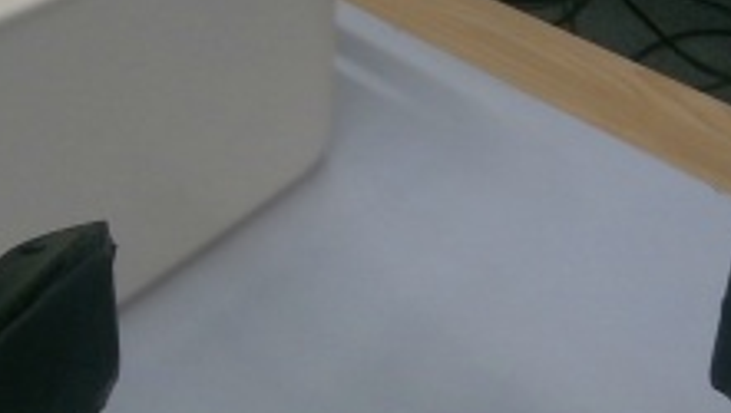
Q: From where this photo was taken, how far away is the point at (309, 47)? Report lengths in millimeters. No need to be exact. Reply in plain English.
A: The distance from the camera to the point at (309, 47) comes out to 283 mm.
Q: From where this photo was taken, how far away is the point at (153, 28)? Report lengths in millimeters. No need to be exact. Reply in plain English.
A: From where the picture was taken, the point at (153, 28) is about 215 mm away.
Q: Compare the depth of the point at (487, 305) and the point at (606, 4); which is closer to the camera? Reply in plain English.
A: Between the point at (606, 4) and the point at (487, 305), the nearer to the camera turns out to be the point at (487, 305).
